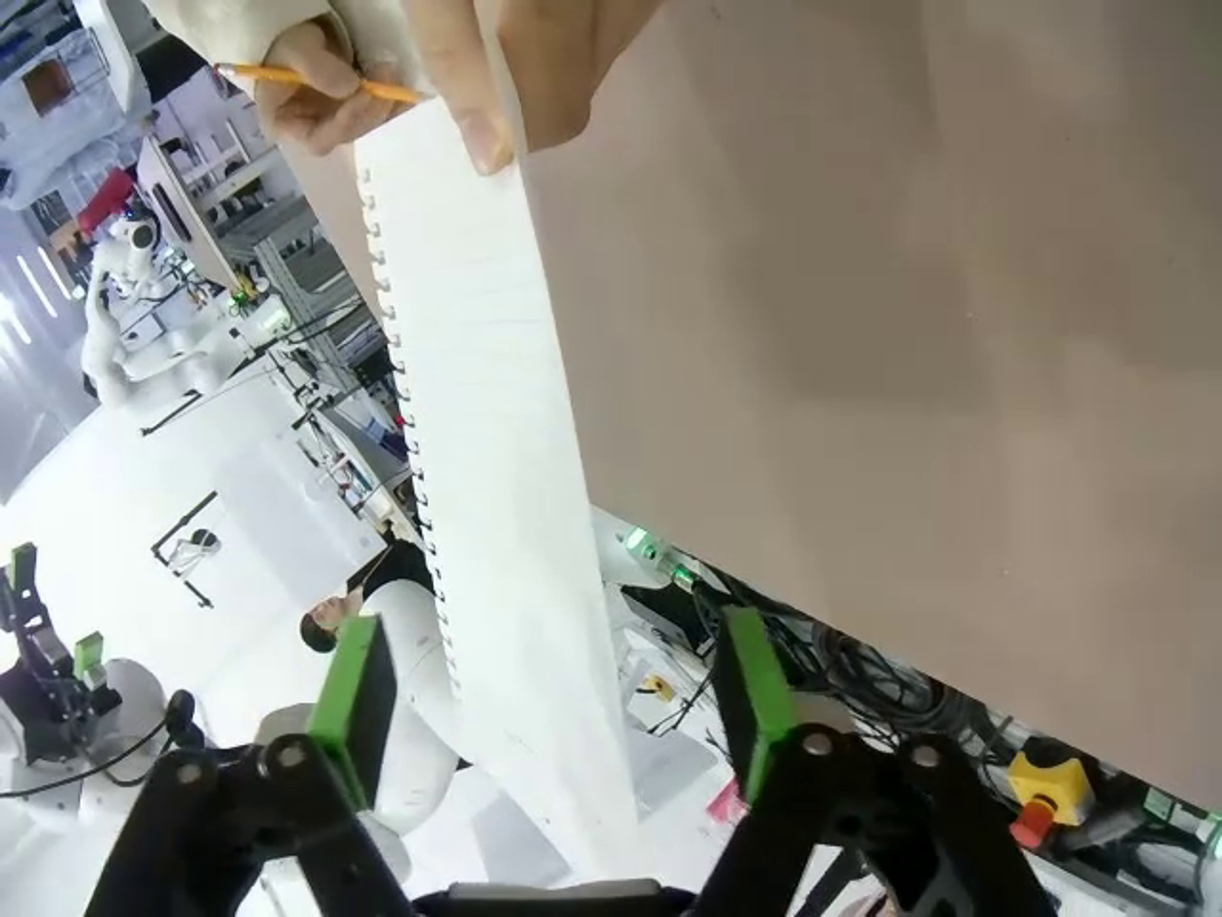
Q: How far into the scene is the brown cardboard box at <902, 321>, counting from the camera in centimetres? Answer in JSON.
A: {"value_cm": 23.5}
